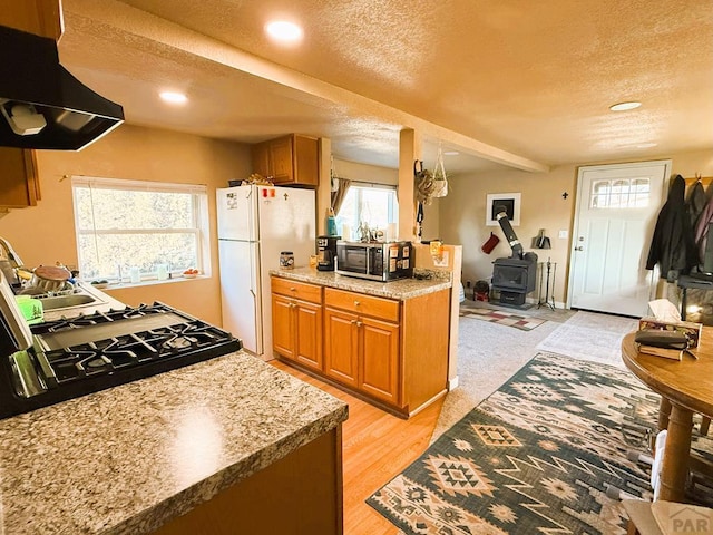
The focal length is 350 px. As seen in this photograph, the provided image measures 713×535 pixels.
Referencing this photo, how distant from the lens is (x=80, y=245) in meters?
3.01

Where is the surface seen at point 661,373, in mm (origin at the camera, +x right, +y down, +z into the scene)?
(1195, 417, 1392)

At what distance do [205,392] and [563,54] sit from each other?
89.6 inches

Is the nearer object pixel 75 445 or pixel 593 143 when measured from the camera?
pixel 75 445

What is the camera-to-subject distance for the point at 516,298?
5.55 m

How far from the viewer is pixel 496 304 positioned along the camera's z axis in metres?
5.71

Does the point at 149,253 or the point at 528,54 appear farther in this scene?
the point at 149,253

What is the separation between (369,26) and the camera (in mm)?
1595

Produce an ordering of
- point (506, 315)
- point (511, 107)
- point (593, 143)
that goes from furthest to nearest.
1. point (506, 315)
2. point (593, 143)
3. point (511, 107)

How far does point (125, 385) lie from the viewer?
100 centimetres

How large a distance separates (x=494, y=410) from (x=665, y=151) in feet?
13.7

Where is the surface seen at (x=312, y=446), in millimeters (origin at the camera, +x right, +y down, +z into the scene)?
(-108, 437, 867)

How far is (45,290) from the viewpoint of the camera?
6.95 feet

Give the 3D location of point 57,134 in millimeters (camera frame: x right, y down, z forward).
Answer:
(-1005, -447, 1191)

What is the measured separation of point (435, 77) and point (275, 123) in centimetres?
144

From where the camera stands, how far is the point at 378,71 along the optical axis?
2066 millimetres

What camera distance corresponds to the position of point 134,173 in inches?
123

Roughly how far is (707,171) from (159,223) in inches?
250

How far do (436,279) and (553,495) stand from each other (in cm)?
151

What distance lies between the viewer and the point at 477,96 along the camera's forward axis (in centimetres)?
247

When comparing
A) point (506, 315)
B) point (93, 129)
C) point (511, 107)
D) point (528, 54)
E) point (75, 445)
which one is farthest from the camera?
point (506, 315)

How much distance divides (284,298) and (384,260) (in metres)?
1.10

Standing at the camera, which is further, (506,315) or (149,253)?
(506,315)
